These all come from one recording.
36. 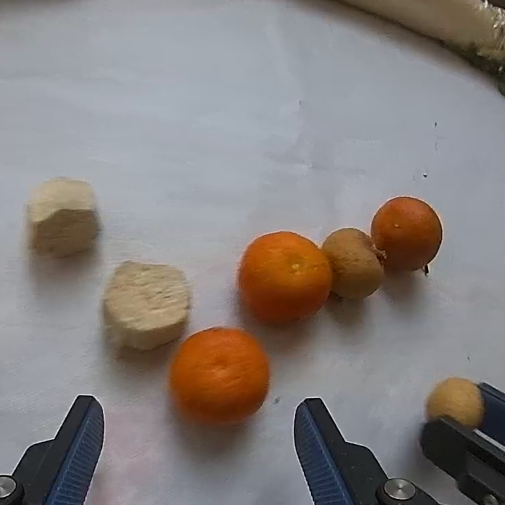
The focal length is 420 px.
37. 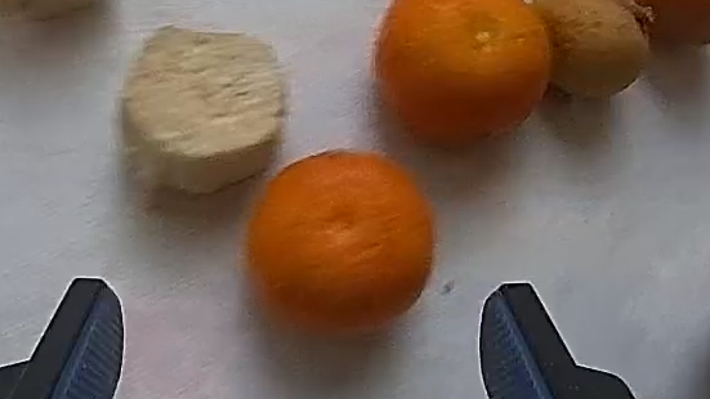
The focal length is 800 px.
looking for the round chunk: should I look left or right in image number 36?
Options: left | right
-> left
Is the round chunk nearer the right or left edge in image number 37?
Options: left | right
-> left
